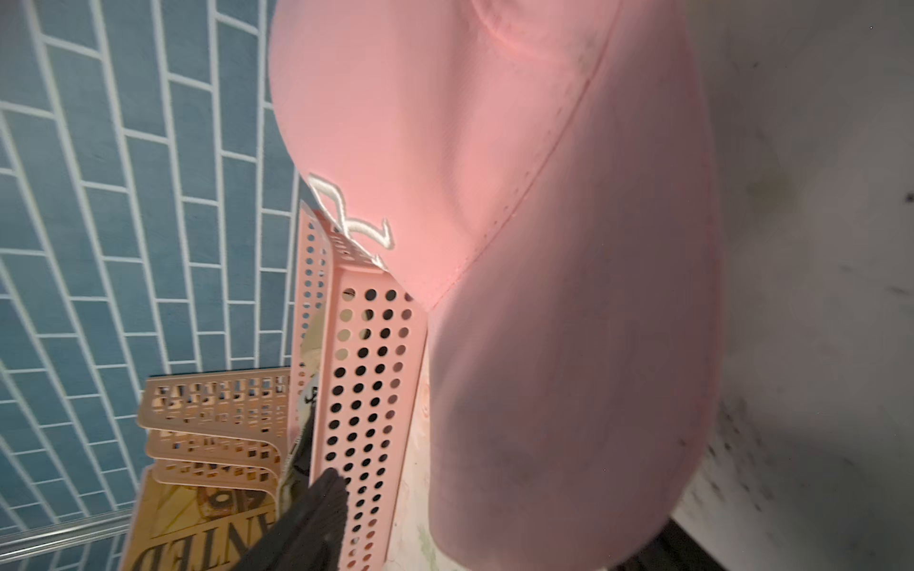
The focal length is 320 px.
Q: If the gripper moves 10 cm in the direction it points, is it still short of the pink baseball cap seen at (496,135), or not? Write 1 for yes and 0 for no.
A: 0
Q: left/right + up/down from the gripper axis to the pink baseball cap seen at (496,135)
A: 1.0 cm right; 8.5 cm up
